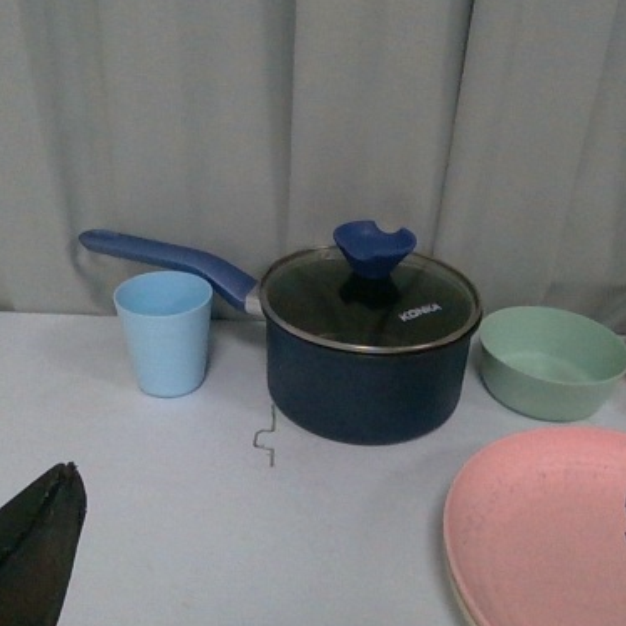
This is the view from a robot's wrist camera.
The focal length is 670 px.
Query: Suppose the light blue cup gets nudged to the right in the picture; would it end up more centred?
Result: yes
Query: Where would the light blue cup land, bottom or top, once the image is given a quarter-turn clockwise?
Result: top
